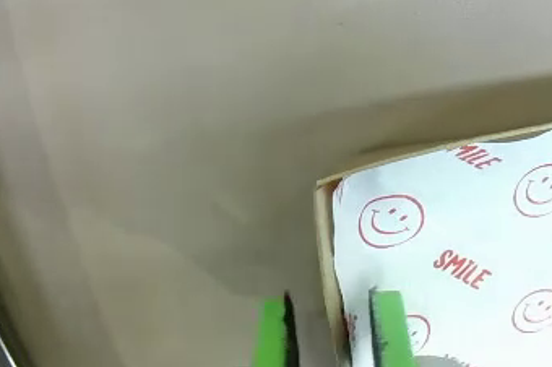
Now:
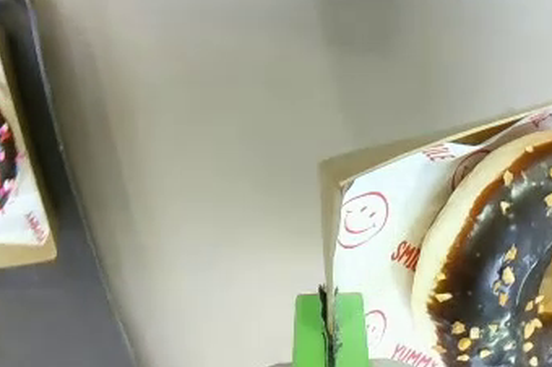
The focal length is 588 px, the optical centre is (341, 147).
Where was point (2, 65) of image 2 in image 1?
out of view
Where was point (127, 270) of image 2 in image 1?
out of view
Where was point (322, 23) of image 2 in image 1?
out of view
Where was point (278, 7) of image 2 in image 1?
out of view
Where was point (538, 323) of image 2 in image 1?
out of view
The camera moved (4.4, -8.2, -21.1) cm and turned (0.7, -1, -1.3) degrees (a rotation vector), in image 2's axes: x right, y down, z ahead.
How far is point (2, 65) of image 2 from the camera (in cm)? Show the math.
In image 1: out of view, so can't triangulate
Estimated depth: about 27.2 cm
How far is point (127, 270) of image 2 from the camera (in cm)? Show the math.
In image 1: out of view, so can't triangulate
Estimated depth: about 35.9 cm
